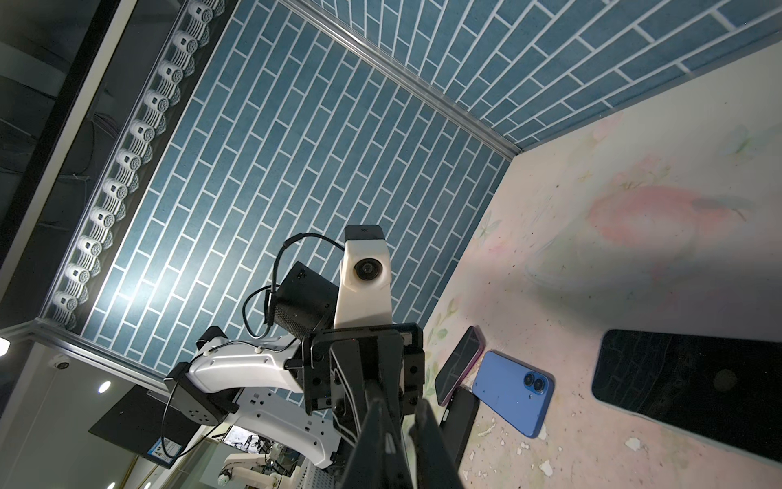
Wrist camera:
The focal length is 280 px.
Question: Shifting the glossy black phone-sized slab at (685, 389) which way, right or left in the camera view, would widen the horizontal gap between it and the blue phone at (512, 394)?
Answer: right

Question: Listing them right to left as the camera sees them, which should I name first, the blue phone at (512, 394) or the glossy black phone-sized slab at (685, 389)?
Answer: the glossy black phone-sized slab

